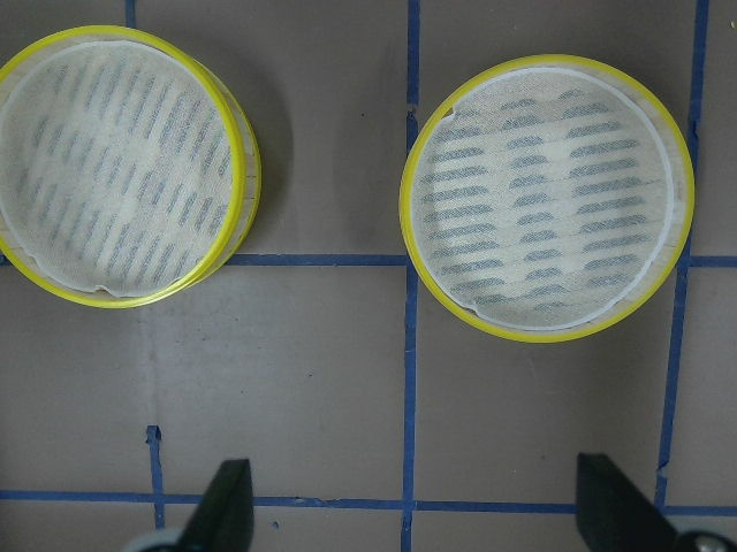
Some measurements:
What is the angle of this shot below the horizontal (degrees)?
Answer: 81
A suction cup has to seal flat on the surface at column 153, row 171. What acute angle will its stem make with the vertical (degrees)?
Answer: 1
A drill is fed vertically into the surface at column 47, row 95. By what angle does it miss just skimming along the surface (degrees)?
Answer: 66
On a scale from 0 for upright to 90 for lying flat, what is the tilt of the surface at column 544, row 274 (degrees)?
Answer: 88
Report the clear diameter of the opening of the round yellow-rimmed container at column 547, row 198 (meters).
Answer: 0.212
